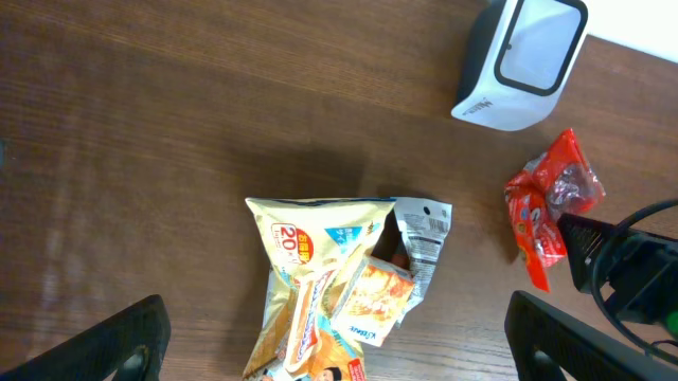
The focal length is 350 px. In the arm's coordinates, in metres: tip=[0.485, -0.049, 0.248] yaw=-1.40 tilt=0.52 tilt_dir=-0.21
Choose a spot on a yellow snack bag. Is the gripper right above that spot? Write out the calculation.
Yellow snack bag: at (319, 233)
Going straight down, the gripper lands at: (291, 238)
Offset right in the image ≈ 0.023 m
Offset up in the image ≈ 0.003 m
Image right, in the arm's axes = (cos(yaw), sin(yaw)) = (cos(-1.40), sin(-1.40)) = (0.170, -0.985)
Image up, in the arm's axes = (-sin(yaw), cos(yaw)) = (0.985, 0.170)
Move = offset right * image right + offset up * image up = 0.023 * (0.170, -0.985) + 0.003 * (0.985, 0.170) = (0.007, -0.022) m
New position = tip + move = (0.485, -0.049) + (0.007, -0.022) = (0.492, -0.071) m
Length of the move = sqrt(0.007^2 + (-0.022)^2) = 0.023 m
Lined up (within 0.02 m)? 0.023 >= 0.02, so no
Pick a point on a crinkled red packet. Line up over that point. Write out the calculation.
Crinkled red packet: at (554, 188)
Going straight down, the gripper lands at: (291, 238)
Offset right in the image ≈ 0.273 m
Offset up in the image ≈ 0.045 m
Image right, in the arm's axes = (cos(yaw), sin(yaw)) = (cos(-1.40), sin(-1.40)) = (0.170, -0.985)
Image up, in the arm's axes = (-sin(yaw), cos(yaw)) = (0.985, 0.170)
Move = offset right * image right + offset up * image up = 0.273 * (0.170, -0.985) + 0.045 * (0.985, 0.170) = (0.091, -0.261) m
New position = tip + move = (0.485, -0.049) + (0.091, -0.261) = (0.576, -0.310) m
Length of the move = sqrt(0.091^2 + (-0.261)^2) = 0.276 m
Lined up to begin with (within 0.02 m)? 0.276 >= 0.02, so no
